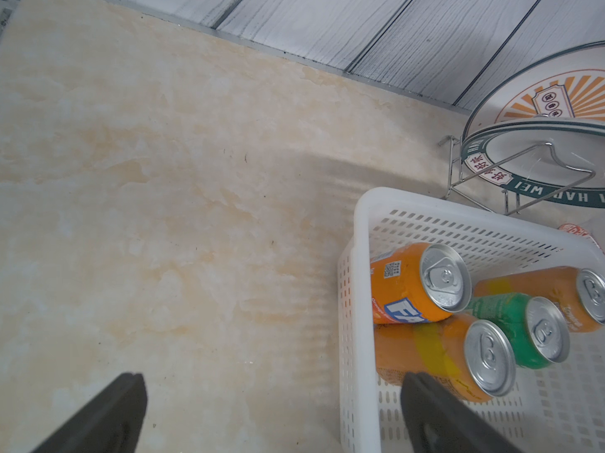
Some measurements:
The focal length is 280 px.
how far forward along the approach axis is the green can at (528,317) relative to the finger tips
12.3 centimetres
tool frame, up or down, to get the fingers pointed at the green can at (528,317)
down
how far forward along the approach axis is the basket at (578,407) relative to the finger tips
12.8 centimetres
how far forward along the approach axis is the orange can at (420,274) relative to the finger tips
11.8 centimetres
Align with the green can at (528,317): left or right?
right
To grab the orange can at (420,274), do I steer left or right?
right
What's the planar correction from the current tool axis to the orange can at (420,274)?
12.4 centimetres to the right and 4.9 centimetres down
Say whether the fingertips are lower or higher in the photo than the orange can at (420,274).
lower
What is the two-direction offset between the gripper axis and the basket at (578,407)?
35.6 centimetres to the right and 23.1 centimetres down
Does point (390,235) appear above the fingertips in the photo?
yes
